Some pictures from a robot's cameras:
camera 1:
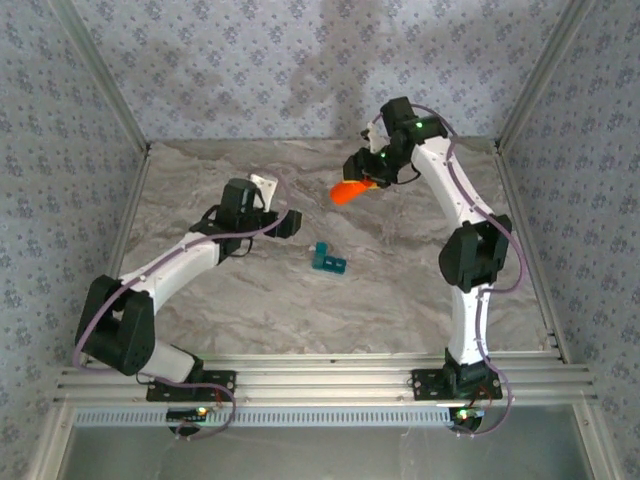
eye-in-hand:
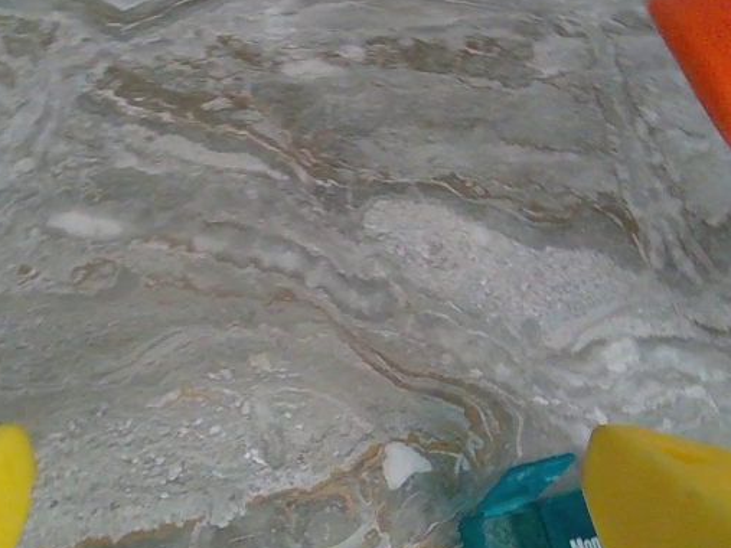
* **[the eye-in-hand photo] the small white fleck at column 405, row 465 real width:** 0.7 inches
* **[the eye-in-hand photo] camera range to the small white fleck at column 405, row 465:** 9.7 inches
